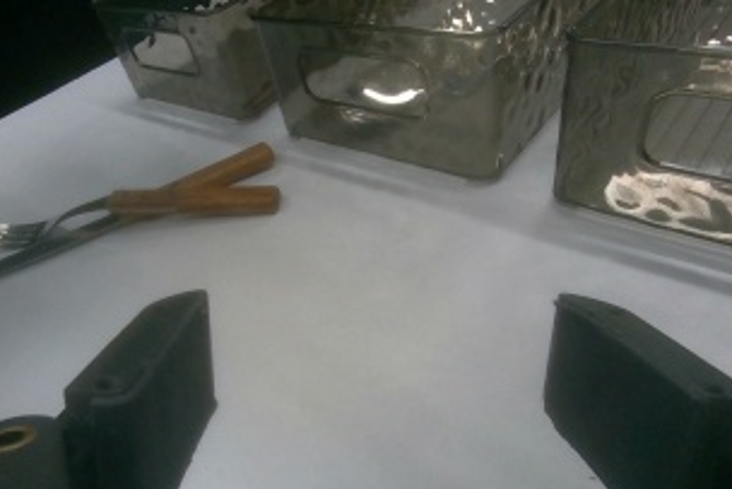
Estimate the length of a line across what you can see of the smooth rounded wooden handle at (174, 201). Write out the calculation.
Real size ≈ 9.8 cm
Edge pixels: (109, 201), (278, 201)
Size in pixels = 278 - 109 = 169 px
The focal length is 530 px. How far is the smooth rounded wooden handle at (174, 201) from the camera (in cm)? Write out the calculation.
Depth = focal length × real size / size in pixels = 530 × 9.8 / 169 = 30.7 cm
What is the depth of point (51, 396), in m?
0.224
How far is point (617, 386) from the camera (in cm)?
7.7
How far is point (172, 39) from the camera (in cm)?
36.1
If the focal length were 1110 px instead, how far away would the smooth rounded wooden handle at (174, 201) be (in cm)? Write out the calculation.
Depth = focal length × real size / size in pixels = 1110 × 9.8 / 169 = 64.4 cm
